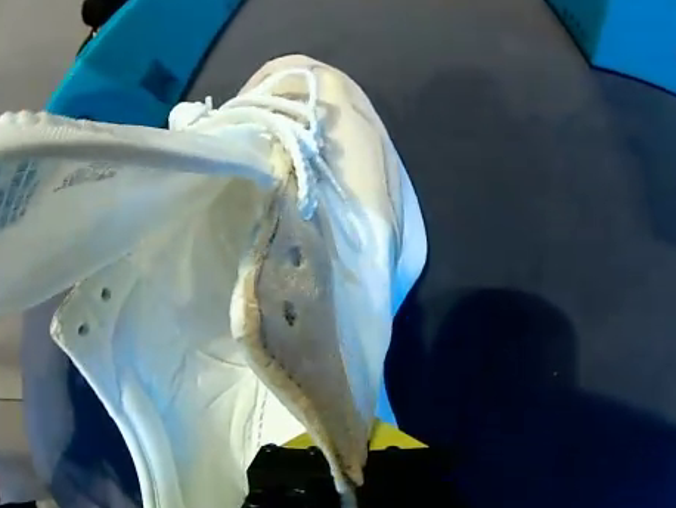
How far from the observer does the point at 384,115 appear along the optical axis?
19.0 centimetres

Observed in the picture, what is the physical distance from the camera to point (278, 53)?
262mm

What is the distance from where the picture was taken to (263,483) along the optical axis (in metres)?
0.060

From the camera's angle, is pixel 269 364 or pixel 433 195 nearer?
pixel 269 364

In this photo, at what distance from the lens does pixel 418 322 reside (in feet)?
0.479

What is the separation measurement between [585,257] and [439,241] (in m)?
0.081

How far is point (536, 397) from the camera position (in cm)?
11.3

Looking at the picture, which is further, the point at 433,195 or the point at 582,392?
the point at 433,195

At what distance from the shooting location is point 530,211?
0.141 meters

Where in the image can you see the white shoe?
[233,309]

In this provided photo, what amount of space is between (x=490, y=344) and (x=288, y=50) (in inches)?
11.86

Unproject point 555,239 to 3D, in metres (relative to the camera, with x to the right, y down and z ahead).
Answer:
(0.111, -0.011, 0.132)

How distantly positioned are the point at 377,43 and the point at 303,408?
267 millimetres

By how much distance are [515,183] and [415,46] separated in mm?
145

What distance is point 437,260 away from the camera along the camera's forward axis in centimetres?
15.1

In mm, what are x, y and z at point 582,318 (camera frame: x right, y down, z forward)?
(120, 27, 116)

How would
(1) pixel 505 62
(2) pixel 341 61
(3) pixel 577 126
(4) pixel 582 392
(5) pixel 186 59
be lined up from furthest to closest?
(5) pixel 186 59, (2) pixel 341 61, (1) pixel 505 62, (3) pixel 577 126, (4) pixel 582 392

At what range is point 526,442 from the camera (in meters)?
0.108
